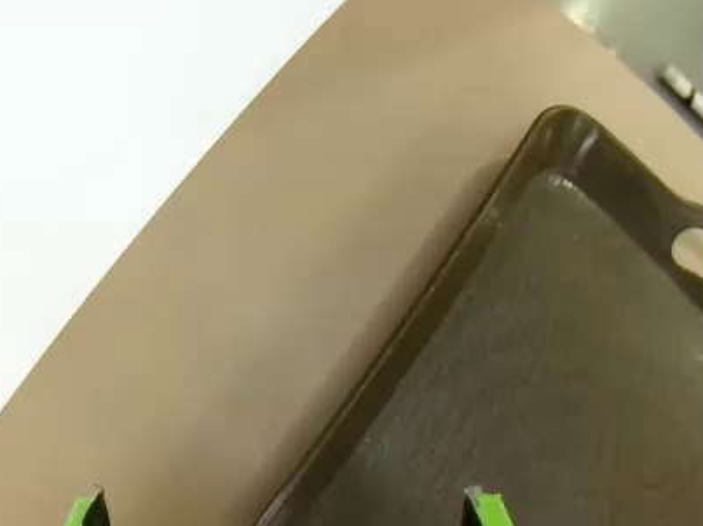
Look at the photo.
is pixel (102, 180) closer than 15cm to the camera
No.
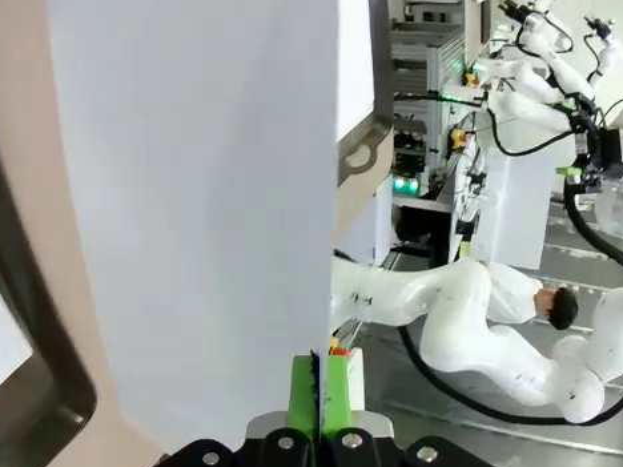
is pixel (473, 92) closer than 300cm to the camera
Yes.
